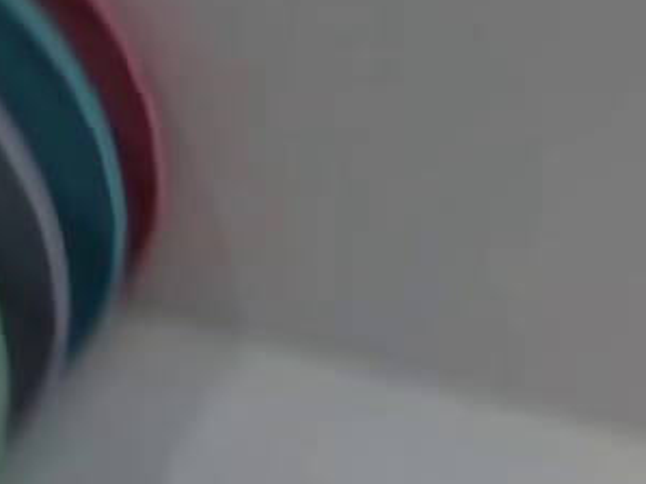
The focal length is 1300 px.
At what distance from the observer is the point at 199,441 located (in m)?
0.453

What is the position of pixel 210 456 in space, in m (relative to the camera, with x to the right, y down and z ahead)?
(-0.038, 0.073, 0.449)

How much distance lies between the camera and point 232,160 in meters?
0.417

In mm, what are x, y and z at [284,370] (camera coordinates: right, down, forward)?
(-14, 47, 475)

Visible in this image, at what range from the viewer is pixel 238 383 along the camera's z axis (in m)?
0.472

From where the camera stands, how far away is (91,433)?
17.95 inches

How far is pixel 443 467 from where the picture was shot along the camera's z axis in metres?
0.448

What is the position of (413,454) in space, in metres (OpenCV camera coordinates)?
(0.031, 0.073, 0.451)

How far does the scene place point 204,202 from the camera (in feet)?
1.410

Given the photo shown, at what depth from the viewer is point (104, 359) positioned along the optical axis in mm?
480

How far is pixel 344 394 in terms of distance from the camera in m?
0.469

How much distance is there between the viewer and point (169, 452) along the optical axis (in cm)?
45.0
